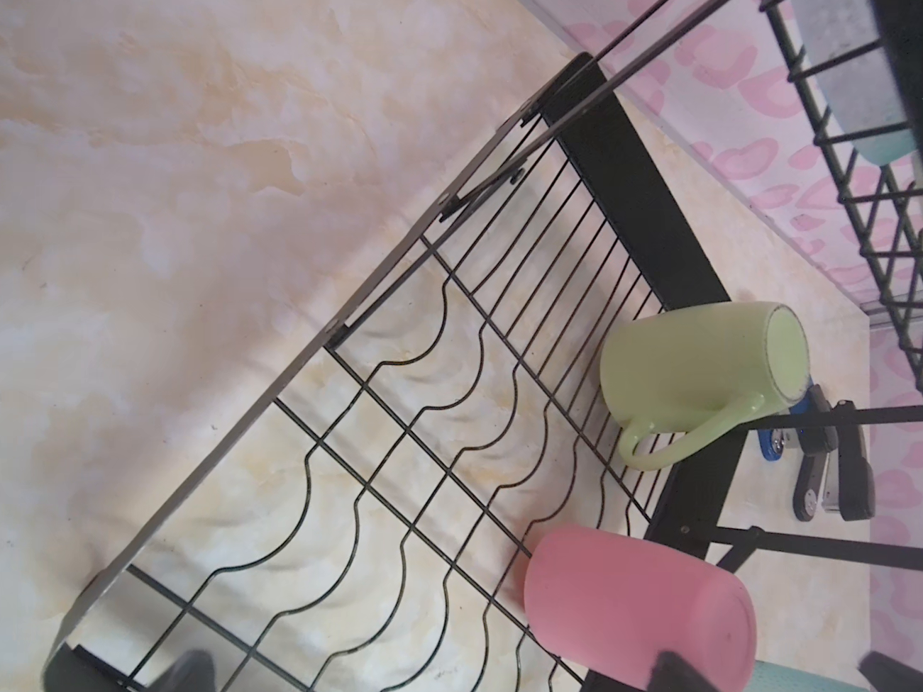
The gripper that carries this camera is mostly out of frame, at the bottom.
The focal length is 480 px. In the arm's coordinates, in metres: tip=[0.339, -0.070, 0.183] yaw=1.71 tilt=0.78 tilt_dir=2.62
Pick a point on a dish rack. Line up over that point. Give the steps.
Dish rack: at (342, 539)
Where the gripper would land: (242, 555)
Error right in the picture ≈ 0.052 m
Error up in the picture ≈ 0.004 m
Picture right, in the arm's axes = (cos(yaw), sin(yaw)) = (cos(1.71), sin(1.71)) = (-0.139, 0.990)
Picture up, in the arm's axes = (-sin(yaw), cos(yaw)) = (-0.990, -0.139)
Move = error right · picture right + error up · picture up = 0.052 · (-0.139, 0.990) + 0.004 · (-0.990, -0.139) = (-0.011, 0.051) m
New position = tip + move = (0.339, -0.070) + (-0.011, 0.051) = (0.328, -0.019) m
Distance to move = √((-0.011)² + 0.051²) = 0.052 m
Already lined up (within 0.02 m)? 0.052 ≥ 0.02, so no
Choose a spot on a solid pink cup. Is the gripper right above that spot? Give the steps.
Solid pink cup: at (621, 598)
Where the gripper would land: (242, 555)
Error right in the picture ≈ 0.174 m
Error up in the picture ≈ -0.024 m
Picture right, in the arm's axes = (cos(yaw), sin(yaw)) = (cos(1.71), sin(1.71)) = (-0.139, 0.990)
Picture up, in the arm's axes = (-sin(yaw), cos(yaw)) = (-0.990, -0.139)
Move = error right · picture right + error up · picture up = 0.174 · (-0.139, 0.990) + (-0.024) · (-0.990, -0.139) = (0.000, 0.176) m
New position = tip + move = (0.339, -0.070) + (0.000, 0.176) = (0.339, 0.106) m
Distance to move = √(0.000² + 0.176²) = 0.176 m
Lined up (within 0.02 m)? 0.176 ≥ 0.02, so no
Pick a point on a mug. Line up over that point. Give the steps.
Mug: at (706, 367)
Where the gripper would land: (242, 555)
Error right in the picture ≈ 0.250 m
Error up in the picture ≈ 0.096 m
Picture right, in the arm's axes = (cos(yaw), sin(yaw)) = (cos(1.71), sin(1.71)) = (-0.139, 0.990)
Picture up, in the arm's axes = (-sin(yaw), cos(yaw)) = (-0.990, -0.139)
Move = error right · picture right + error up · picture up = 0.250 · (-0.139, 0.990) + 0.096 · (-0.990, -0.139) = (-0.130, 0.234) m
New position = tip + move = (0.339, -0.070) + (-0.130, 0.234) = (0.209, 0.164) m
Distance to move = √((-0.130)² + 0.234²) = 0.268 m
Already lined up (within 0.02 m)? 0.268 ≥ 0.02, so no
